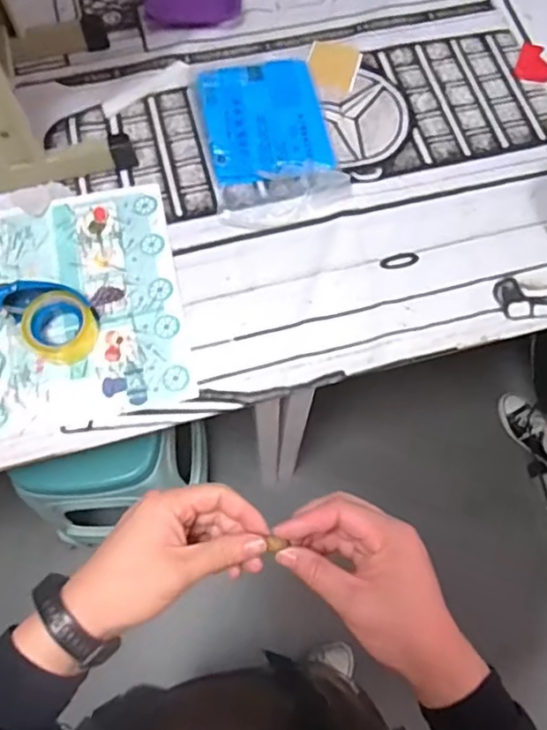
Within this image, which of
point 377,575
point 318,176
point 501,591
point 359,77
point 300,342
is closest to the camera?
point 377,575

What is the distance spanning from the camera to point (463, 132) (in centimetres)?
111.9

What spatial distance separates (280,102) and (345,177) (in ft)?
0.736

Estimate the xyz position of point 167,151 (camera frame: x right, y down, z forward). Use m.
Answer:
(-0.197, -0.397, 1.124)

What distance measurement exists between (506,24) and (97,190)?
89.2 cm

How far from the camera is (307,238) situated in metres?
1.020

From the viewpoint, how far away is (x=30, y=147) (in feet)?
3.318

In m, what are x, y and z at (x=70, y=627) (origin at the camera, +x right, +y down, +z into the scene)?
(-0.130, 0.167, 0.404)

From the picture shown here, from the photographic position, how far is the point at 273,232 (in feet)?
3.393

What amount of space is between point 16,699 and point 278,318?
0.649m

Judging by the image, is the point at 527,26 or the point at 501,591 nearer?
the point at 527,26

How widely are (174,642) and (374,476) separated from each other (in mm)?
641

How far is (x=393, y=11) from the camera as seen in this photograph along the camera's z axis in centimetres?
125.9

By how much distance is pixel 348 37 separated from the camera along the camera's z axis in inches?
47.92

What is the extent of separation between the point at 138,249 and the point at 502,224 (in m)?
0.626

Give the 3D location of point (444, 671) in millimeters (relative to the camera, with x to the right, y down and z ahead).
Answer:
(112, 199, 410)

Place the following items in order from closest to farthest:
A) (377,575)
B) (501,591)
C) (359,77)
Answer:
(377,575) → (359,77) → (501,591)

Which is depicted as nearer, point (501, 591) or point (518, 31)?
point (518, 31)

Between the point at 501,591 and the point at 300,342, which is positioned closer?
the point at 300,342

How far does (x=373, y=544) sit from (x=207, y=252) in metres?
0.705

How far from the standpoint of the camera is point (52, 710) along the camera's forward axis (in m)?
0.425

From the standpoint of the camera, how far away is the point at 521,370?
1.712 metres

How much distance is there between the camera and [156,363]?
0.953m
